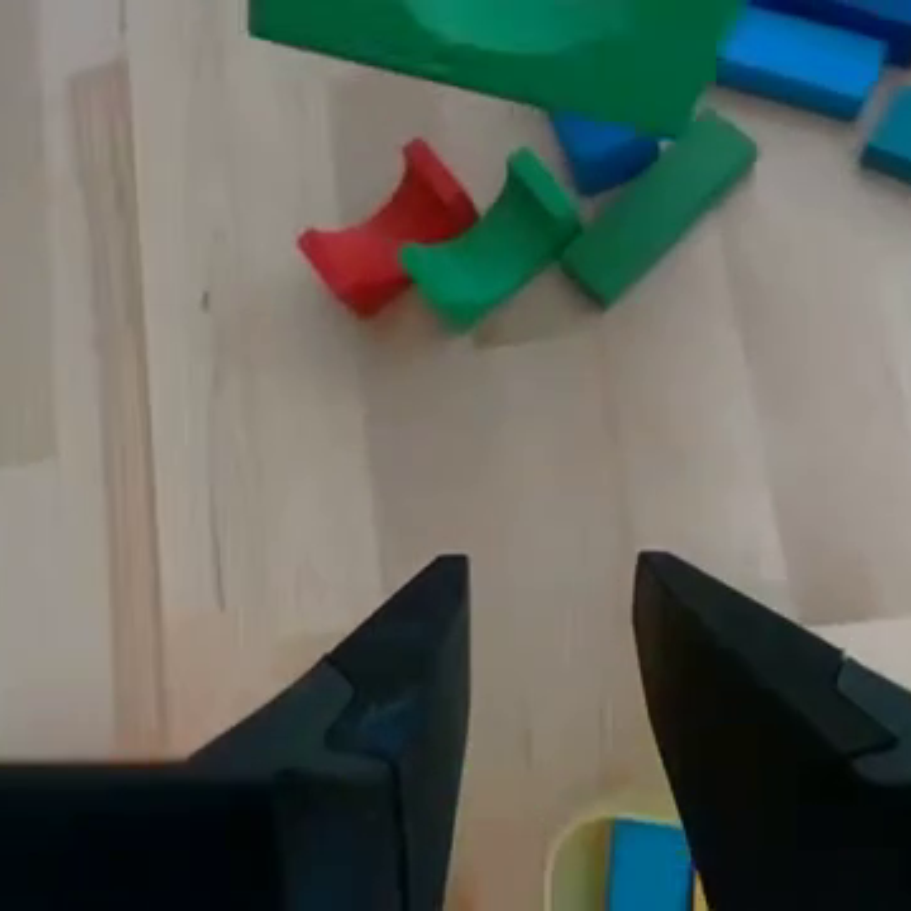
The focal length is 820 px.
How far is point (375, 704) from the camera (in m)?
0.065
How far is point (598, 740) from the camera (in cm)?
28.1
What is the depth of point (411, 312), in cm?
32.0
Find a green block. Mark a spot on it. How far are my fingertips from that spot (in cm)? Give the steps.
Where the fingertips would meet: pixel (549, 596), depth ~ 10.9 cm
Green block: pixel (707, 160), depth ~ 28.5 cm
Forward = object depth - fingertip depth = 28.5 - 10.9 = 17.6 cm
Right of the fingertips ~ 7.3 cm
Down from the fingertips ~ -12.2 cm
Total distance = sqrt(forward**2 + right**2 + down**2) = sqrt(17.6**2 + 7.3**2 + (-12.2)**2) = 22.6 cm
